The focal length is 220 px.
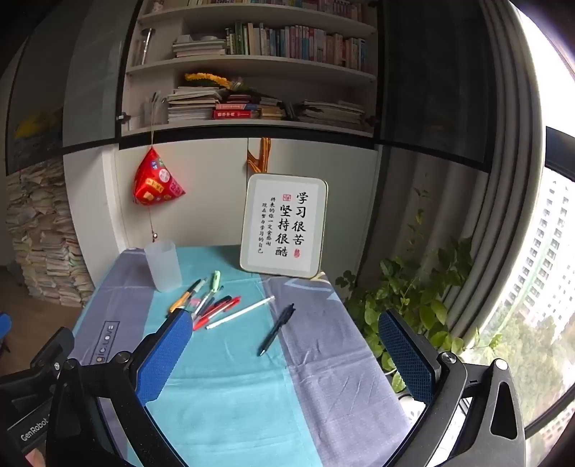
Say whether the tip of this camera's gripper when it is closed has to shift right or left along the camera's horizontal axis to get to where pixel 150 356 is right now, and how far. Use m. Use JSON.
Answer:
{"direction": "left", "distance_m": 0.053}

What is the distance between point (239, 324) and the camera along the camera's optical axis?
1.266ft

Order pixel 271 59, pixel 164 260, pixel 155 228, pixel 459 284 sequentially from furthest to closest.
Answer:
pixel 155 228, pixel 271 59, pixel 459 284, pixel 164 260

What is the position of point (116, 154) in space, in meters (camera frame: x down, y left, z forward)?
(-0.340, 0.634, 0.599)

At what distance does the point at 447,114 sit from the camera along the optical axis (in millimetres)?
447

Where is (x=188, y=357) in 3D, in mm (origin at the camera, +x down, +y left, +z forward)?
(183, 157, 302)

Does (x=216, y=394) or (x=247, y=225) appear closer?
(x=216, y=394)

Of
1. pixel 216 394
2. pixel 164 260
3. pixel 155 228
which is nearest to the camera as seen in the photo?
pixel 216 394

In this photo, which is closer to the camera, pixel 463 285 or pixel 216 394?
pixel 216 394

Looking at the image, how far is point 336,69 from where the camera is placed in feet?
2.109

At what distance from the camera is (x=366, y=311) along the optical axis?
0.550m

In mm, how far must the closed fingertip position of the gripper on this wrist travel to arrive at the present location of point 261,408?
221

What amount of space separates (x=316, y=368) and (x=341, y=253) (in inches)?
29.56

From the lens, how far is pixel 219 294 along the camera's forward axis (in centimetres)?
45.3

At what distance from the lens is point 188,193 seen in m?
0.742

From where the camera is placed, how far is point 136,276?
0.463 metres

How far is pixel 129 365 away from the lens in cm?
5.7

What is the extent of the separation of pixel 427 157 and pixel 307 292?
0.631m

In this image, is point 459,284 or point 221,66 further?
point 221,66

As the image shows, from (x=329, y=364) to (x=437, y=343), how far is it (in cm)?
43.1

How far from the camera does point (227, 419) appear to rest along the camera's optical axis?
0.723ft

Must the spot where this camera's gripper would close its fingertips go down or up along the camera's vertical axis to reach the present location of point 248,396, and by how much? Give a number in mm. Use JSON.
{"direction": "down", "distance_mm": 177}

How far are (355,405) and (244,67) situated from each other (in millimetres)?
1072

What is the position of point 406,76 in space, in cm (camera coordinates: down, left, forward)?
(-63.3, -45.3, 55.4)

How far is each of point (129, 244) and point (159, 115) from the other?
540mm

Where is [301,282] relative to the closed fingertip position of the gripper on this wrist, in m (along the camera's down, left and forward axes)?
(0.050, -0.036, 0.384)

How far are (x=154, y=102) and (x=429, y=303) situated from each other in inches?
45.17
